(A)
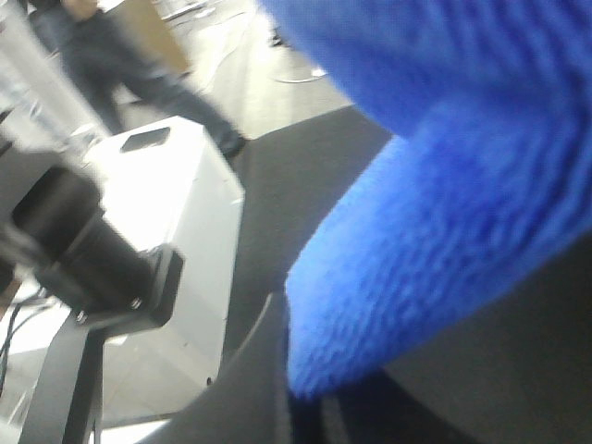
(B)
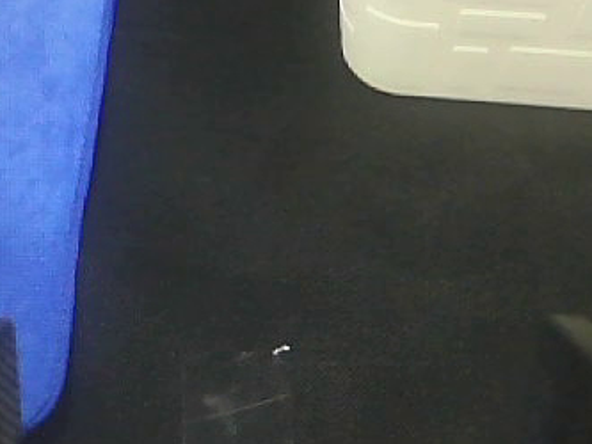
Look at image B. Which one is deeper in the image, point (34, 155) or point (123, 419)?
Point (34, 155), by depth.
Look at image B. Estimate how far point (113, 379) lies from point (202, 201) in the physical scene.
Approximately 9.4 cm.
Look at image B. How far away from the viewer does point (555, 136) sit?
Approximately 45.0 cm.
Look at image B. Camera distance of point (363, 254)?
41.2 cm or so.
